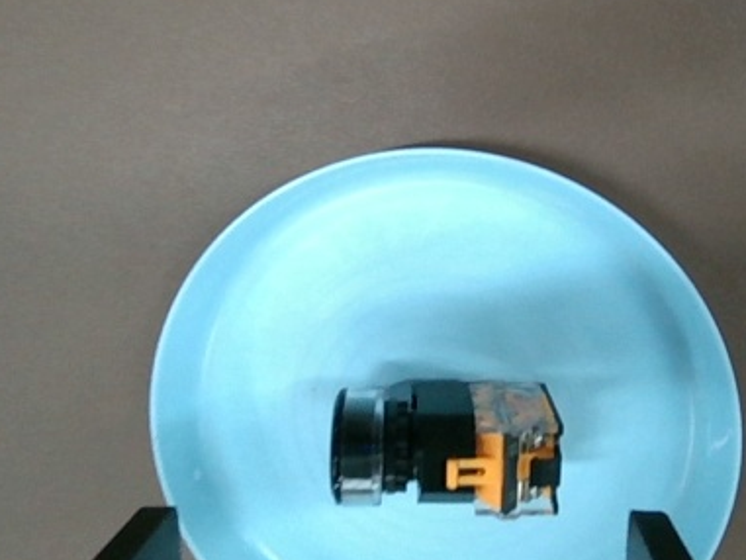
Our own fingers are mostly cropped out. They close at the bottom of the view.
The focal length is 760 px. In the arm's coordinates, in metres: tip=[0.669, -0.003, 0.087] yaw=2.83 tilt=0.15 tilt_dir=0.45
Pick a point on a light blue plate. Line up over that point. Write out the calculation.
Light blue plate: at (390, 267)
Spot straight below the gripper: (433, 451)
Gap right in the picture ≈ -0.016 m
Gap up in the picture ≈ 0.046 m
Picture right, in the arm's axes = (cos(yaw), sin(yaw)) = (cos(2.83), sin(2.83)) = (-0.952, 0.307)
Picture up, in the arm's axes = (-sin(yaw), cos(yaw)) = (-0.307, -0.952)
Move = gap right * picture right + gap up * picture up = -0.016 * (-0.952, 0.307) + 0.046 * (-0.307, -0.952) = (0.001, -0.049) m
Target = tip + move = (0.669, -0.003) + (0.001, -0.049) = (0.670, -0.052) m
Length of the move = sqrt(0.001^2 + (-0.049)^2) = 0.049 m
Lined up before moving (within 0.02 m)? 0.049 >= 0.02, so no
